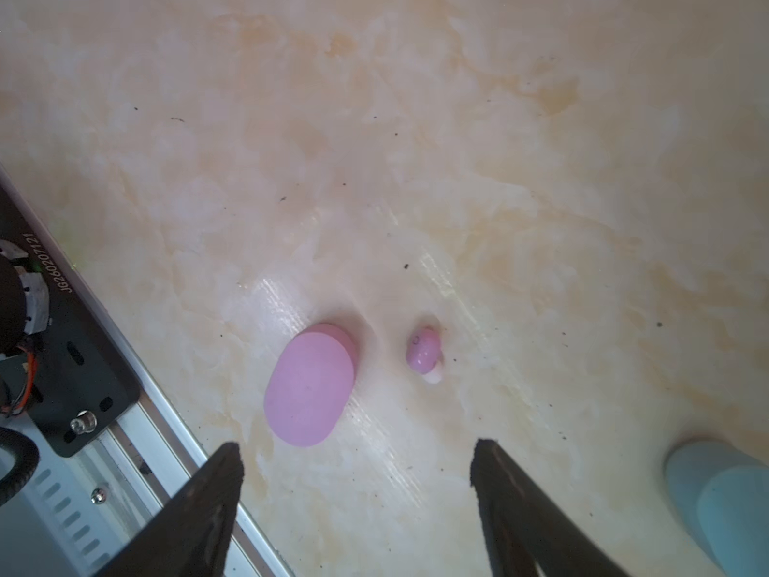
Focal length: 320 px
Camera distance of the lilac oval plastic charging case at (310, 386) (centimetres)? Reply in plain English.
The estimated depth of the lilac oval plastic charging case at (310, 386) from the camera is 16.5 centimetres.
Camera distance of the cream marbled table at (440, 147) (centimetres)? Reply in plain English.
The estimated depth of the cream marbled table at (440, 147) from the camera is 17.1 centimetres.
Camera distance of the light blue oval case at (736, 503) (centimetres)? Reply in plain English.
The estimated depth of the light blue oval case at (736, 503) from the camera is 14.4 centimetres.
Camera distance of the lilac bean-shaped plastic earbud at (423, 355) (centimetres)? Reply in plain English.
The estimated depth of the lilac bean-shaped plastic earbud at (423, 355) from the camera is 16.8 centimetres.
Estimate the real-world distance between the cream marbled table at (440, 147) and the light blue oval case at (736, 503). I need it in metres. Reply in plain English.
The direct distance between the cream marbled table at (440, 147) and the light blue oval case at (736, 503) works out to 0.203 metres.
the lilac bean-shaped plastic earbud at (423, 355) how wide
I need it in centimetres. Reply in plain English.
To fit around the lilac bean-shaped plastic earbud at (423, 355), the fingers should spread 1.8 centimetres.
